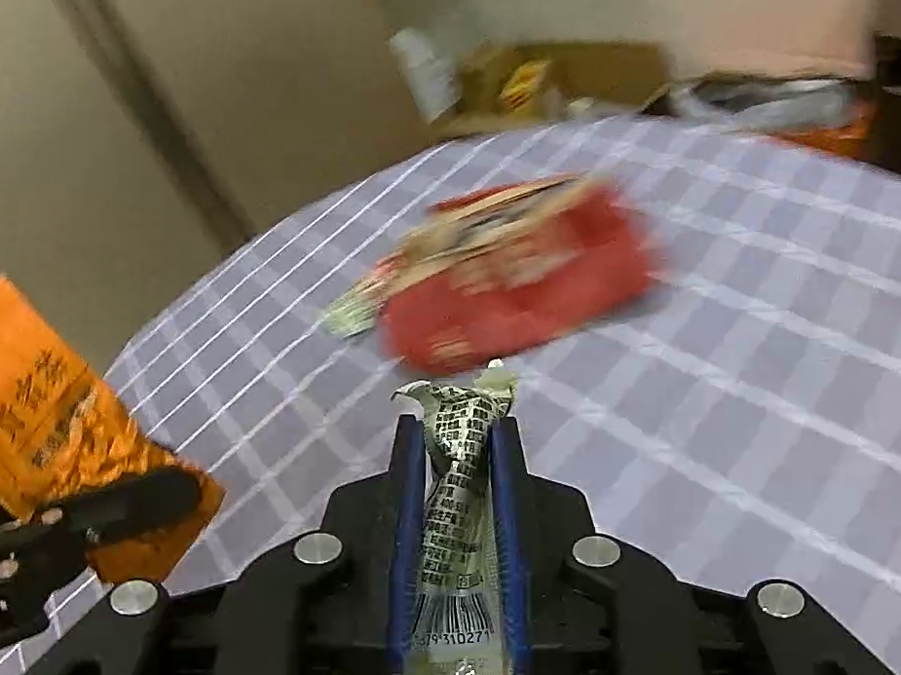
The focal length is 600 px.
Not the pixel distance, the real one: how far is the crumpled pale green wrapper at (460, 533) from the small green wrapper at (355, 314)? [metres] Straight line: 0.227 m.
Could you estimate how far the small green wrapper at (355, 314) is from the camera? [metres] Estimated at 0.326 m.
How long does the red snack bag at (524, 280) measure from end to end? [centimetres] I'd guess 12.5 cm.
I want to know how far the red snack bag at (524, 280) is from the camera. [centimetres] It's roughly 26.6 cm from the lens.
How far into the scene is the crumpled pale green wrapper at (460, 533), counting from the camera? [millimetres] The depth is 108 mm.
